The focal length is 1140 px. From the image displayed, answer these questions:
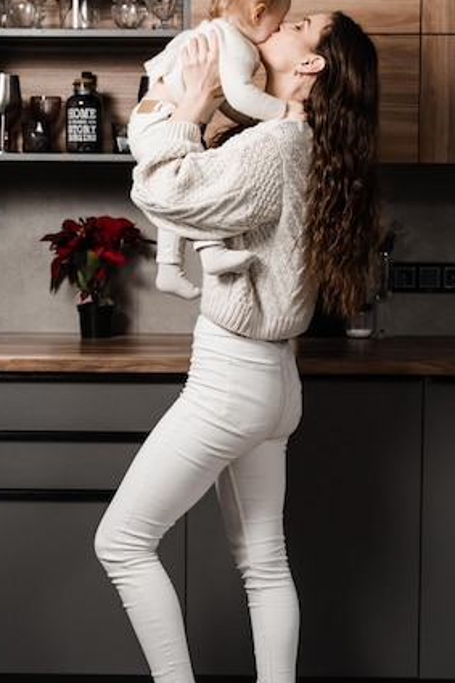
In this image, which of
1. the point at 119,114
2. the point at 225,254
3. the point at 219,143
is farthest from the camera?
the point at 119,114

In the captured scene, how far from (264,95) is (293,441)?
0.98 metres

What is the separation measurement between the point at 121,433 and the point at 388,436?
67 centimetres

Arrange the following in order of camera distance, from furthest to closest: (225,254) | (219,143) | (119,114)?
(119,114) → (219,143) → (225,254)

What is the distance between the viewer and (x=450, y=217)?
346cm

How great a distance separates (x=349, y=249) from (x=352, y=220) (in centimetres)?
6

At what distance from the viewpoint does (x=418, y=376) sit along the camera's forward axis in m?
2.85

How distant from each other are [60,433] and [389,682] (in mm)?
1057

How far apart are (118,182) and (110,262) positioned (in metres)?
0.27

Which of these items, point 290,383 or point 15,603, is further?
point 15,603

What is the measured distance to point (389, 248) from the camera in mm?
3395

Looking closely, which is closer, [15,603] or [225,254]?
[225,254]

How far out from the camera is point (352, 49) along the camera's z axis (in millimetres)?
2251

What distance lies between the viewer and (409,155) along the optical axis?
3.11 meters

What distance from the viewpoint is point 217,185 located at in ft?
7.13

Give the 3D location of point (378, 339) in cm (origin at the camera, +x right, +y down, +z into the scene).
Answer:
(44, -1, 334)

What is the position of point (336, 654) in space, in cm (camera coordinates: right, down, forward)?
(28, 79, 292)

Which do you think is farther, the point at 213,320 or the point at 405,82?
the point at 405,82

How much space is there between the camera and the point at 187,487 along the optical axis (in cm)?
235

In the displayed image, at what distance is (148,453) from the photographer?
2.34m

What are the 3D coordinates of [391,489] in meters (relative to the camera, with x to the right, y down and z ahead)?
(0.41, 0.37, 2.88)

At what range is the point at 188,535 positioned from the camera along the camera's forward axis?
9.47ft

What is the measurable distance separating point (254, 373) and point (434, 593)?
93 centimetres
